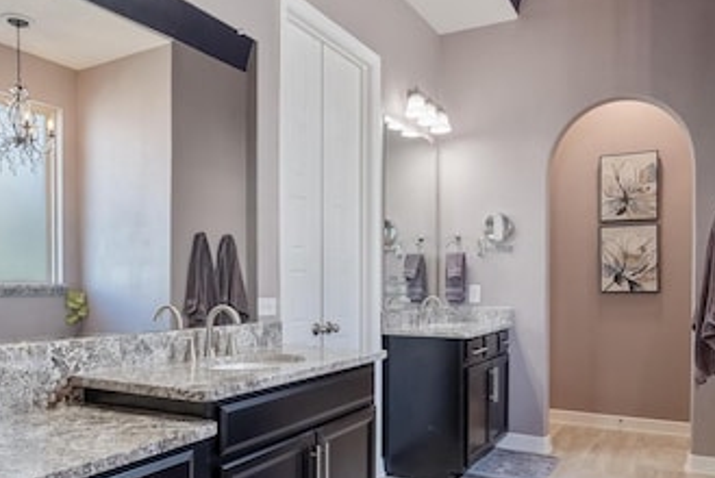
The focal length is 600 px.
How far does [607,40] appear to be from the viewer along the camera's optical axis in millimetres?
3967

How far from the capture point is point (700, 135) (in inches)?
142

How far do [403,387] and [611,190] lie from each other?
7.87 ft

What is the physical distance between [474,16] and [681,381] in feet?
10.3

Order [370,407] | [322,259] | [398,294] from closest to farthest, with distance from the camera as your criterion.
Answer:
[370,407], [322,259], [398,294]

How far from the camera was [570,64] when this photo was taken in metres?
4.09

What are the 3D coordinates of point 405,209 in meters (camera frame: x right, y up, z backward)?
(0.34, 0.19, -4.09)

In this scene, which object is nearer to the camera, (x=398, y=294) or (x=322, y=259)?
(x=322, y=259)

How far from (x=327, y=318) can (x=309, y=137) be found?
0.98 meters

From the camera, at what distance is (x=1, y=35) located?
6.01 ft

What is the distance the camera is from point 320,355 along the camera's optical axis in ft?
7.87

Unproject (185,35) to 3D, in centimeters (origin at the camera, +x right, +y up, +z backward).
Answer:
(-64, 76, -235)

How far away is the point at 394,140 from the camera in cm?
398

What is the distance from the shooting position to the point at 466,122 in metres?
4.50

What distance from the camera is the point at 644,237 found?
14.8ft

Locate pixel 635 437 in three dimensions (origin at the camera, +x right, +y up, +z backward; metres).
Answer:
(2.12, -1.51, -4.33)

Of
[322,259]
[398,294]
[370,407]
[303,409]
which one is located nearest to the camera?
[303,409]

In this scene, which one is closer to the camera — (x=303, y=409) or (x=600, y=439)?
(x=303, y=409)

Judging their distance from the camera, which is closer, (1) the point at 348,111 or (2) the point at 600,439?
(1) the point at 348,111

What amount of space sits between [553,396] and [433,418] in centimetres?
186

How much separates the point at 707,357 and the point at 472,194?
1.93m

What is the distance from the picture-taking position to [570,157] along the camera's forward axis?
482cm

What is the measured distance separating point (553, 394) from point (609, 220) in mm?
1512
